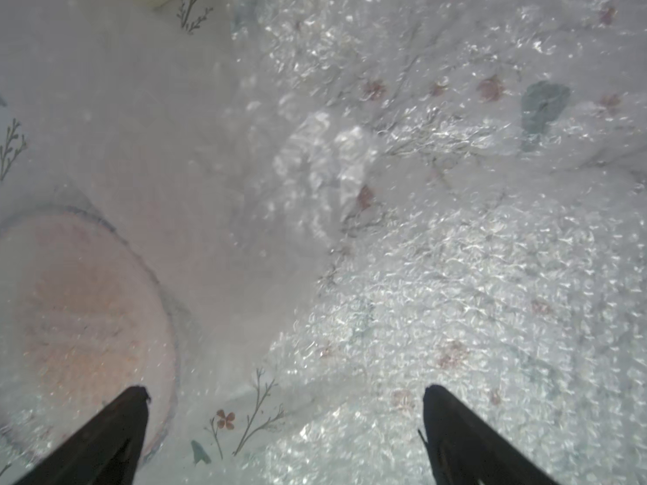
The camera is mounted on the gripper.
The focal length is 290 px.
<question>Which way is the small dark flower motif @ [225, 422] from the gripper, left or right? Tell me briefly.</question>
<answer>Left, I think.</answer>
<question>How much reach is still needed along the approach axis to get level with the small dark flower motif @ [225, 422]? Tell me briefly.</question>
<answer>5.6 centimetres.</answer>
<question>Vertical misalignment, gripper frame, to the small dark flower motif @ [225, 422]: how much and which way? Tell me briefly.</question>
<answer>About 9.8 centimetres down.</answer>
